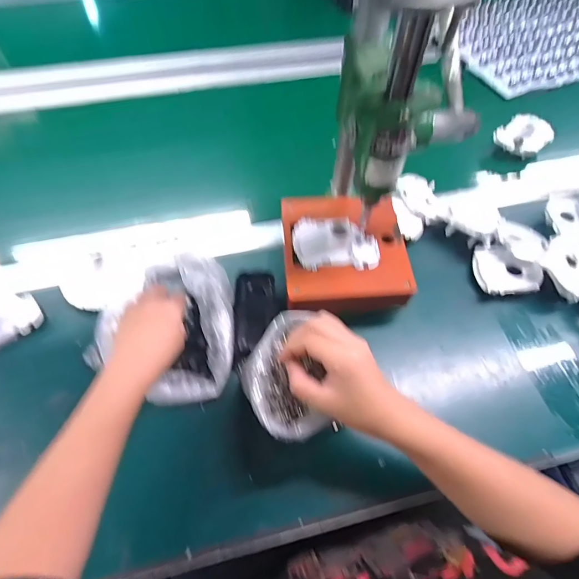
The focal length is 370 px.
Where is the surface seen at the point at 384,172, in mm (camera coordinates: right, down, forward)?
(90, -111, 345)

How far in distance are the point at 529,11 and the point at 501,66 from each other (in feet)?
0.814

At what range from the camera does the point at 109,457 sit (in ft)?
1.077

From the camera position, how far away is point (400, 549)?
14.12 inches

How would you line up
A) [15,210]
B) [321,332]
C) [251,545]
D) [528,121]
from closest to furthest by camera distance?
[321,332] → [251,545] → [528,121] → [15,210]

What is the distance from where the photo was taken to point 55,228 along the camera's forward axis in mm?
1730

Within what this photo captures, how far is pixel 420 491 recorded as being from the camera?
38.0cm

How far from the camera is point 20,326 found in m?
0.470

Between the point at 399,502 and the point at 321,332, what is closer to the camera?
the point at 321,332

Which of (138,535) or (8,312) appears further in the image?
(8,312)

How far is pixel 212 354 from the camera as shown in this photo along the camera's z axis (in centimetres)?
43.2

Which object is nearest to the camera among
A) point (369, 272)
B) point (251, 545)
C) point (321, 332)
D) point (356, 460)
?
point (321, 332)

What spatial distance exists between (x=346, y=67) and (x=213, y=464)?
0.439m

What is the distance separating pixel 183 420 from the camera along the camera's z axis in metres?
0.427

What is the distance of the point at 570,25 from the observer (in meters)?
0.822

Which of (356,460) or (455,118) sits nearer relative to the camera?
(455,118)

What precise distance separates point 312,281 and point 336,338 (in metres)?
0.131

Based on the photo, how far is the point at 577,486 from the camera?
720mm

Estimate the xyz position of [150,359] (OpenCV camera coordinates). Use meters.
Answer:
(-0.136, 0.068, 0.373)

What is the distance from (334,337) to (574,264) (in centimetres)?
38.0

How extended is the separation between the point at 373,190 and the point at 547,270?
28.3 centimetres

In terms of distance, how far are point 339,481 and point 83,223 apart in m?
1.784

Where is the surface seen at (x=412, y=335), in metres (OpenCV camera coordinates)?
(0.157, 0.057, 0.477)
